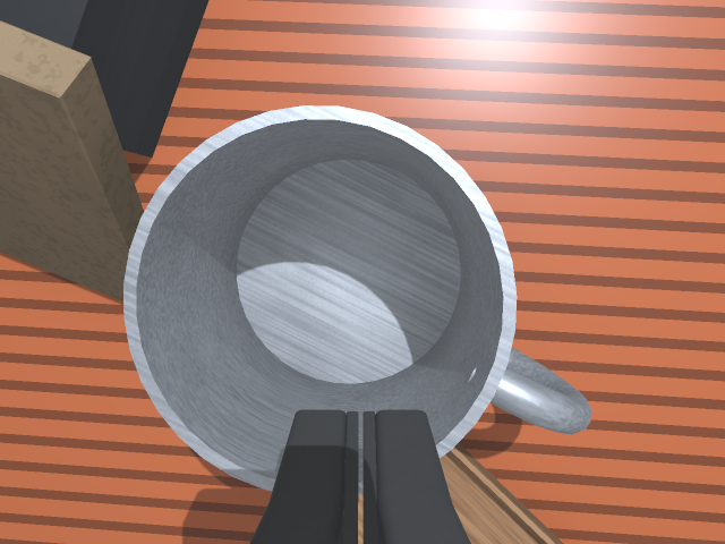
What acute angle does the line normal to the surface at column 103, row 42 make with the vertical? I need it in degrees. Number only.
90
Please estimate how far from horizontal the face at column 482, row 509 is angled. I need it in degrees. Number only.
0
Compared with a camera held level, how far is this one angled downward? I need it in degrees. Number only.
85
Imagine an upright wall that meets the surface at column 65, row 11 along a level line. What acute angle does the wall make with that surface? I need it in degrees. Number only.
90
